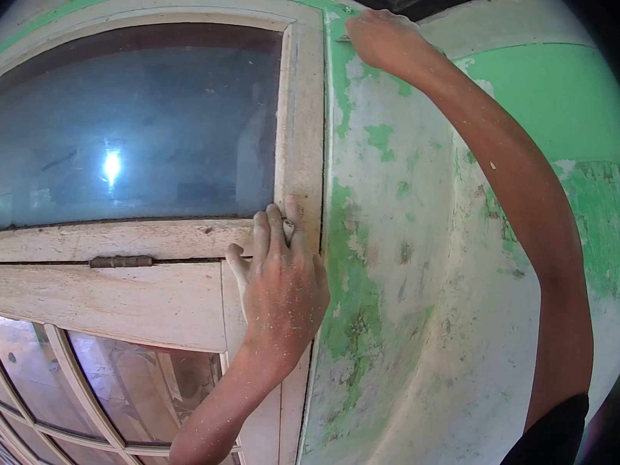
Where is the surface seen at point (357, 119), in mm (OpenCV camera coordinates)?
(71, -163, 313)

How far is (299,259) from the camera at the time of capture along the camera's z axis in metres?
0.225

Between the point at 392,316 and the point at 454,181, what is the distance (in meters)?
0.306

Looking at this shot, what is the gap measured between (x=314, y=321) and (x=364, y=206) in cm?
18.7

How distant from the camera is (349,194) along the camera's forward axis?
1.061 ft

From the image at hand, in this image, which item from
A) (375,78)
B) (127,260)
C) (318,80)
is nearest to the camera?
(127,260)

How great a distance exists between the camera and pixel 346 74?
294mm

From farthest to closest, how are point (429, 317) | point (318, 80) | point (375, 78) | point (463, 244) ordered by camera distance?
point (429, 317) > point (463, 244) > point (375, 78) > point (318, 80)

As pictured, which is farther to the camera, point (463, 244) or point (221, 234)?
point (463, 244)

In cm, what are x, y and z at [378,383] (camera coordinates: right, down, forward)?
(16.2, 33.1, 43.7)

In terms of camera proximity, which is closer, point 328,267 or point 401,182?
point 328,267

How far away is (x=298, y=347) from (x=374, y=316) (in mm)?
229

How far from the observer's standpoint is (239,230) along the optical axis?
0.266 m

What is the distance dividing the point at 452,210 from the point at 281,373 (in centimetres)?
45.5

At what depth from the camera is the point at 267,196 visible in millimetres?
302

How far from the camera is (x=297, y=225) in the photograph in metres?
0.259

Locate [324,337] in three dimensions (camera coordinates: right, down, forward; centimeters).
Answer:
(2.6, 16.2, 34.4)

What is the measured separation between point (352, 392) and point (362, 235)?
32.8 centimetres

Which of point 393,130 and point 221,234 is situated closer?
point 221,234

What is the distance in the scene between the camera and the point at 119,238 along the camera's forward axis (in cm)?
20.1

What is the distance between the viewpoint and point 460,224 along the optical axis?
430mm

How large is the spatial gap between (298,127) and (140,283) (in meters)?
0.268

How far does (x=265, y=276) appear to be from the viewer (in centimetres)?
21.7
